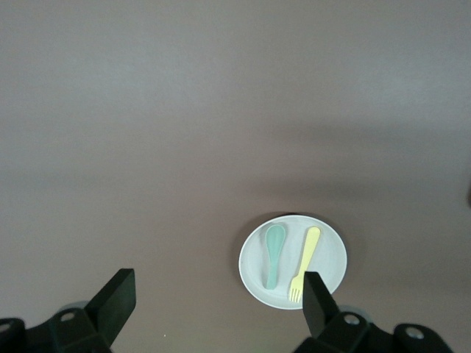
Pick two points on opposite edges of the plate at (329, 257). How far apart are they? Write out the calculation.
Actual size ≈ 19.7 cm
Edge pixels: (244, 284), (339, 237)
Size in pixels = √((339 − 244)² + (284 − 237)²) = 106 px
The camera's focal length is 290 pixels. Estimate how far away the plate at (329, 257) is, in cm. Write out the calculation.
Distance from the camera = focal length × actual size / size in pixels = 290 × 19.7 / 106 = 53.9 cm
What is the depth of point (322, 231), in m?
0.524
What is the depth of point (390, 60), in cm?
45.1
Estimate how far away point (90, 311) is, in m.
0.114
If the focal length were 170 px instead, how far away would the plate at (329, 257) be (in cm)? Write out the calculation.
Distance from the camera = focal length × actual size / size in pixels = 170 × 19.7 / 106 = 31.6 cm
